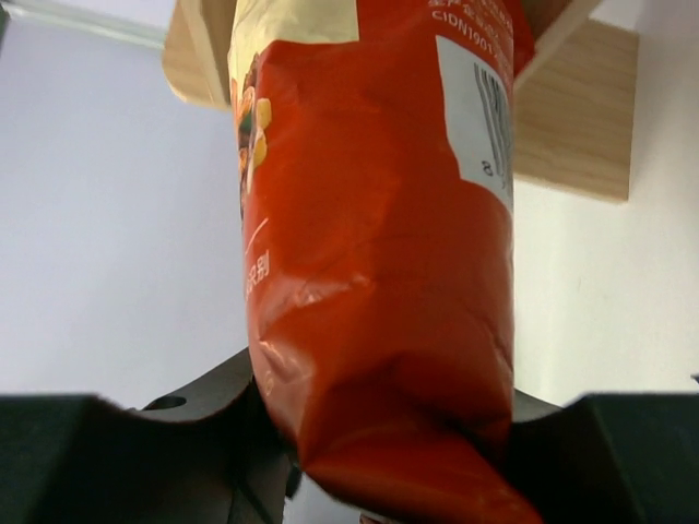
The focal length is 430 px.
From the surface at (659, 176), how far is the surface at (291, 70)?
44.9 centimetres

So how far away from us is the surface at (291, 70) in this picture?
8.3 centimetres

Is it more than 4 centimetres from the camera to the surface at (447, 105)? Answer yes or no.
yes

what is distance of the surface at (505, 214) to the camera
8.2 centimetres

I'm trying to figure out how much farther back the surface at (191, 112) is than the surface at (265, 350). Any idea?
74.2 centimetres

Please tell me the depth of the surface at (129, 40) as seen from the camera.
80.4 centimetres

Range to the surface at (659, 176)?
40.7 centimetres

